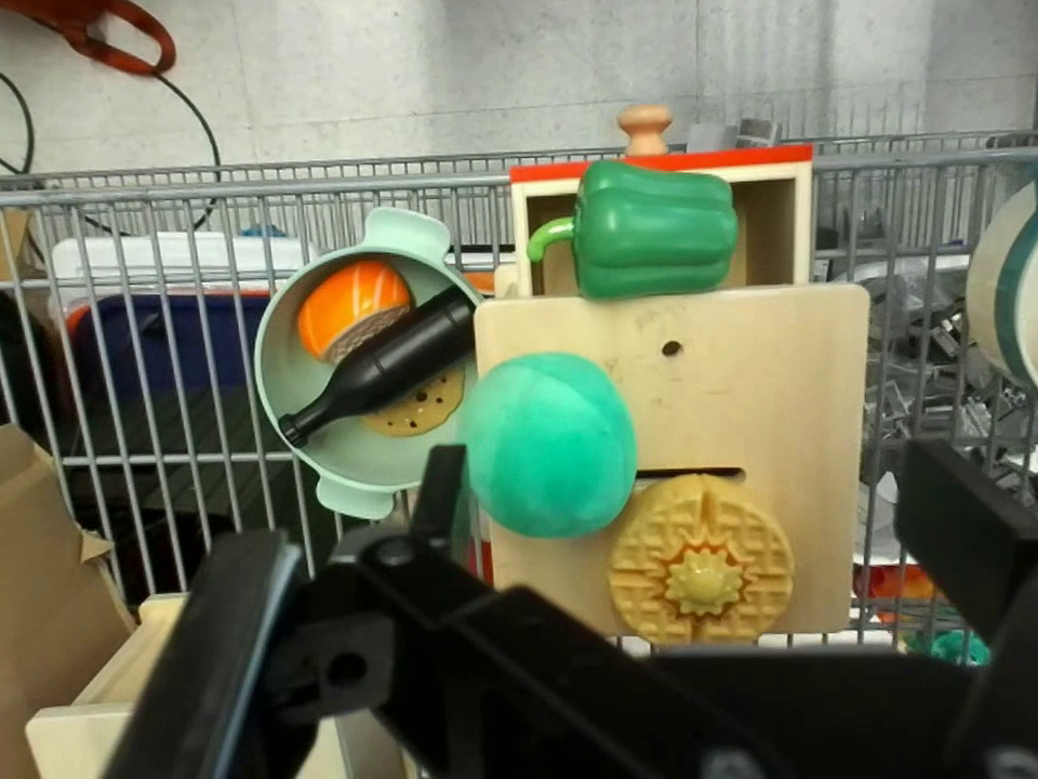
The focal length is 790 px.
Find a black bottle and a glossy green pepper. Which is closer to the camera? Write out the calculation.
Black bottle: pixel (423, 342), depth ≈ 36.9 cm
Glossy green pepper: pixel (649, 230), depth ≈ 27.0 cm
Depths: 27.0 < 36.9
Closer: glossy green pepper
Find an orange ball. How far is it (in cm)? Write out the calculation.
Position in the image: (356, 304)
Edges: (302, 341), (396, 273)
Size in pixels = √((396 - 302)² + (341 - 273)²) = 116 px
Real size ≈ 5.6 cm
Depth = focal length × real size / size in pixels = 790 × 5.6 / 116 = 38.1 cm
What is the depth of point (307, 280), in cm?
36.7
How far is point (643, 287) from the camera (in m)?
0.282
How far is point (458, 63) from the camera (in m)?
1.033
